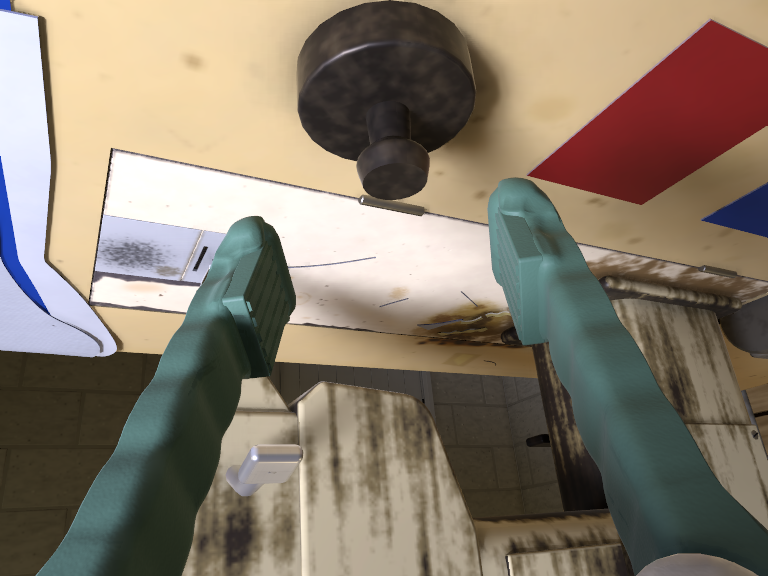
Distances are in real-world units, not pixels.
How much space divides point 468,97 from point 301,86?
0.058m

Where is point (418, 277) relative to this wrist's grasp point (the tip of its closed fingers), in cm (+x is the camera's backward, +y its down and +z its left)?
(-21.2, 0.4, -2.2)

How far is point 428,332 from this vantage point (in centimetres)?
49.0

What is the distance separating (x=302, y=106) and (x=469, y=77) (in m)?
0.058

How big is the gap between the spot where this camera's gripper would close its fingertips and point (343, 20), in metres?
0.078

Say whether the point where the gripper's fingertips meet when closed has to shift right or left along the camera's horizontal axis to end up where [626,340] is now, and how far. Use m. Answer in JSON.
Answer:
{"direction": "right", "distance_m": 0.043}

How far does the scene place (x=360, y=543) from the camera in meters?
0.280

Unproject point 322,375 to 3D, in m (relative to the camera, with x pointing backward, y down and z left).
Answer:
(-2.945, 0.434, 0.305)

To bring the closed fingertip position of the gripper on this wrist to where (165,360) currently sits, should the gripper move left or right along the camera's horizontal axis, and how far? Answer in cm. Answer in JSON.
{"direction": "left", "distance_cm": 4.8}

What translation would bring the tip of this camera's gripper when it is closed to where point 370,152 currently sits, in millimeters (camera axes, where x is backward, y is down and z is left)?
(-17, -33, 5)

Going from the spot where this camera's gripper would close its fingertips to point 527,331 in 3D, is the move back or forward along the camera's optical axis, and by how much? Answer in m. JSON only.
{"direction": "back", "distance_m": 0.031}

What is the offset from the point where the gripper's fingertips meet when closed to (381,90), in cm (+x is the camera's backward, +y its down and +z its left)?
(-2.4, -5.6, 0.2)

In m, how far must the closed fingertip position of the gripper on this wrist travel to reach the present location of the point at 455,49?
0.073

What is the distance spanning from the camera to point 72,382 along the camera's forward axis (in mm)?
2422

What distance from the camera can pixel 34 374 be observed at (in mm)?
2372

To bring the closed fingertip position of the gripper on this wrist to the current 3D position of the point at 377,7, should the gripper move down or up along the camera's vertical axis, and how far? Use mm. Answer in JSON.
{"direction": "up", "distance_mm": 79}

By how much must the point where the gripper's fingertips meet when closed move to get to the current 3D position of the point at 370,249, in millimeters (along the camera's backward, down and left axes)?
(-171, -12, 9)

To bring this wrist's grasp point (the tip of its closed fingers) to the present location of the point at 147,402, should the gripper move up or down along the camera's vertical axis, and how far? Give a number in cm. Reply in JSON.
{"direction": "down", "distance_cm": 3.3}

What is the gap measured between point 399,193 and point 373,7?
0.197ft

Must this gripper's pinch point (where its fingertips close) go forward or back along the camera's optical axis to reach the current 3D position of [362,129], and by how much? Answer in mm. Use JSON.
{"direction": "forward", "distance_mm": 41}
